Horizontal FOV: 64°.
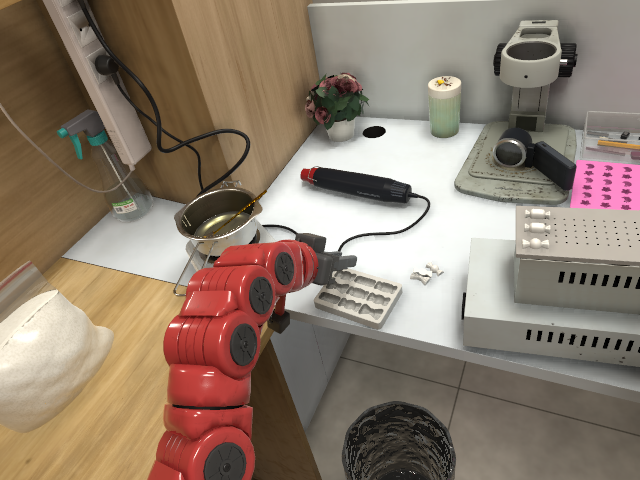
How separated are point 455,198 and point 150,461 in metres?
0.68

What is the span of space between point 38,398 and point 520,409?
1.22 m

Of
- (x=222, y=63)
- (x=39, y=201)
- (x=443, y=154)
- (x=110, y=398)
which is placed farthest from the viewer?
(x=443, y=154)

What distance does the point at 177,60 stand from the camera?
2.758 ft

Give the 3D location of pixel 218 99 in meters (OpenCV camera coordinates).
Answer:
(-0.180, -0.250, 0.903)

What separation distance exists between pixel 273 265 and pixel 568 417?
118.4 cm

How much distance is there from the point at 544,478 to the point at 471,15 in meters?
1.11

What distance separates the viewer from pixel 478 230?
2.958ft

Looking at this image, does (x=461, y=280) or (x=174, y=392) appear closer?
(x=174, y=392)

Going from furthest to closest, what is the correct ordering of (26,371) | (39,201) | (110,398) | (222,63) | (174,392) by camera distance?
1. (39,201)
2. (222,63)
3. (110,398)
4. (26,371)
5. (174,392)

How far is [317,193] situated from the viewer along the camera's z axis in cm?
106.4

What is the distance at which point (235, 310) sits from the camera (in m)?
0.52

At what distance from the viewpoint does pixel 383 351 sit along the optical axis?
5.388 feet

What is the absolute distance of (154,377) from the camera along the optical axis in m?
0.78

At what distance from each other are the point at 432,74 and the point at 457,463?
38.90 inches

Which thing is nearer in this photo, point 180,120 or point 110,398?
point 110,398

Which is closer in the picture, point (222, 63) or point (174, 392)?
point (174, 392)

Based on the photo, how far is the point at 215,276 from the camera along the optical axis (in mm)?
542

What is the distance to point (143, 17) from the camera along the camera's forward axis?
2.672 ft

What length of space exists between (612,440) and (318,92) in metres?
1.16

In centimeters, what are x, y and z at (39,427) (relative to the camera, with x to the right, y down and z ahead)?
(-40.5, 27.1, 73.4)

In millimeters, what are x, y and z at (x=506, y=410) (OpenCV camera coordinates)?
(524, 479, 1428)

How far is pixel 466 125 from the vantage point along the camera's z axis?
1.17 meters
